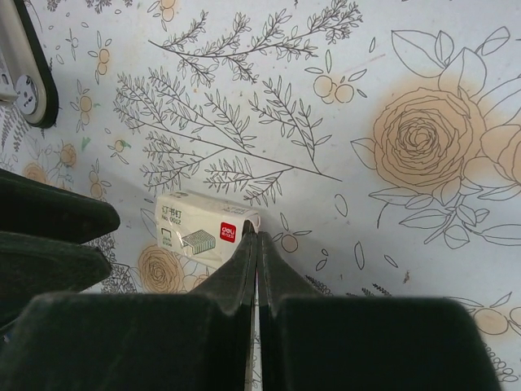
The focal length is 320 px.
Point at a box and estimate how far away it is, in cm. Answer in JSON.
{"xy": [199, 227], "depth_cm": 15.5}
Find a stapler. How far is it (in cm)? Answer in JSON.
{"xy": [28, 87], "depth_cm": 23.3}
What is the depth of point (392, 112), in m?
0.132
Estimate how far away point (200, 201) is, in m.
0.163
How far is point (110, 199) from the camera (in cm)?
22.3
